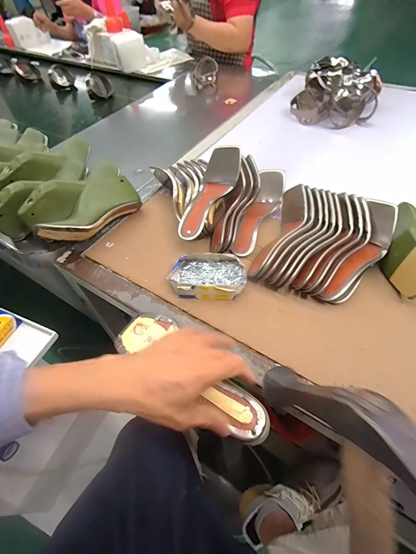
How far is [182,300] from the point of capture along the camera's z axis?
0.479m

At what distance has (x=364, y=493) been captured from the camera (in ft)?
0.429

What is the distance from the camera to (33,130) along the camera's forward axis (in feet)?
2.528

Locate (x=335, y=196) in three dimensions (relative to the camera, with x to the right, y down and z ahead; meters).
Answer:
(0.239, -0.149, 0.514)

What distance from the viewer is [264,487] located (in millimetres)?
612

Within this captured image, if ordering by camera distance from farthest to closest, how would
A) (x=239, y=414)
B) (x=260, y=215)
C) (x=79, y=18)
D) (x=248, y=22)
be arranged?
(x=79, y=18) > (x=248, y=22) > (x=260, y=215) > (x=239, y=414)

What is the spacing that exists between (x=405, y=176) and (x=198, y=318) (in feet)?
2.213

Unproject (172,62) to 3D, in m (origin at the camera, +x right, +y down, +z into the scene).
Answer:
(-0.168, -1.013, 1.301)

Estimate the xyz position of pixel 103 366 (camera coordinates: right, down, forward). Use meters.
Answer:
(-0.096, 0.083, 0.253)

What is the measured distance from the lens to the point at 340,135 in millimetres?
813

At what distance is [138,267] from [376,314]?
419mm

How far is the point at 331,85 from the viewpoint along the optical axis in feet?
2.712

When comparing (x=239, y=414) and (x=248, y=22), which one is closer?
(x=239, y=414)

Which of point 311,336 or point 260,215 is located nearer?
point 311,336

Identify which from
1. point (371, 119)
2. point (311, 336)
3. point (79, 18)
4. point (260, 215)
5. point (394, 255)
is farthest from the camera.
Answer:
point (79, 18)

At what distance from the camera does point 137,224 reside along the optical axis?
59.6 centimetres

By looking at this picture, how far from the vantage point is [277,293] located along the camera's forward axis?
481mm

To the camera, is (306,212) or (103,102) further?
(103,102)

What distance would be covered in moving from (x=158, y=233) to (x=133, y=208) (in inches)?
3.92

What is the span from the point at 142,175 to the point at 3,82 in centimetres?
130.9

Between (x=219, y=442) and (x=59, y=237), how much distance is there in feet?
2.693

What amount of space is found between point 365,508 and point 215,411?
0.562 ft

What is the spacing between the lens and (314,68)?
2.861 ft
